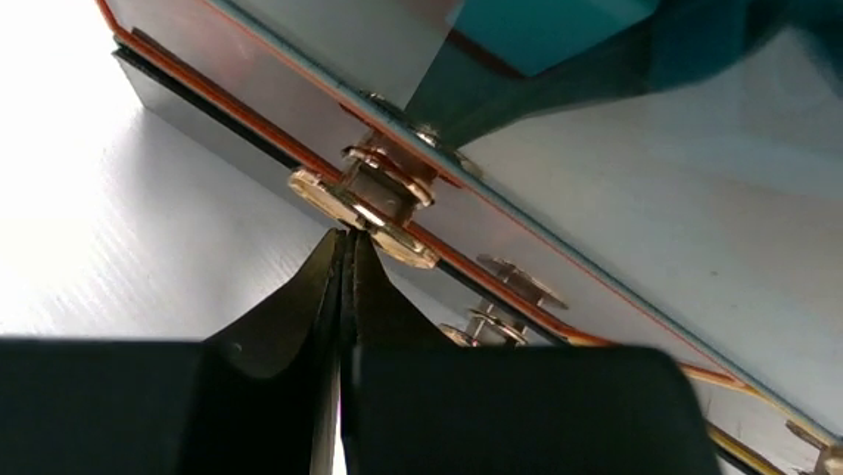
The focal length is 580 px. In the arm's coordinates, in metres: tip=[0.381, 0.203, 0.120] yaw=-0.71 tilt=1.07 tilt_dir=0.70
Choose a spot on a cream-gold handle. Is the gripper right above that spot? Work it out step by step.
Cream-gold handle: at (369, 213)
Spot straight below the gripper: (290, 254)
Offset right in the image ≈ 0.000 m
Offset up in the image ≈ 0.006 m
Image right, in the arm's axes = (cos(yaw), sin(yaw)) = (cos(-0.71), sin(-0.71)) = (0.758, -0.652)
Image up, in the arm's axes = (-sin(yaw), cos(yaw)) = (0.652, 0.758)
Move = offset right × image right + offset up × image up = 0.000 × (0.758, -0.652) + 0.006 × (0.652, 0.758) = (0.004, 0.005) m
New position = tip + move = (0.381, 0.203) + (0.004, 0.005) = (0.385, 0.208) m
Distance to move = √(0.004² + 0.005²) = 0.006 m
Lined up (within 0.02 m)? 0.006 < 0.02, so yes
